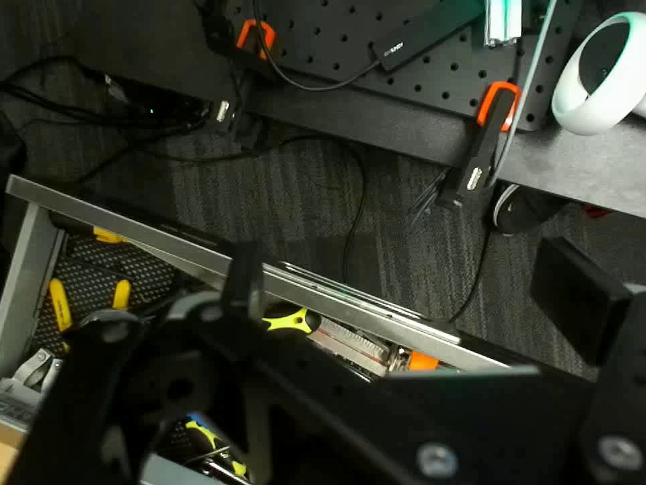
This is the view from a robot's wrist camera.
I need to know if point column 534, row 129 is closer than 61 cm to the camera. Yes
From this vantage point, how far off is point column 568, row 60? Tell me briefly. I'd estimate 43.3 cm.
Give an estimate of the distance between point column 66, row 244 and point column 245, row 215. Tell me briefly. Approximately 81.4 cm.
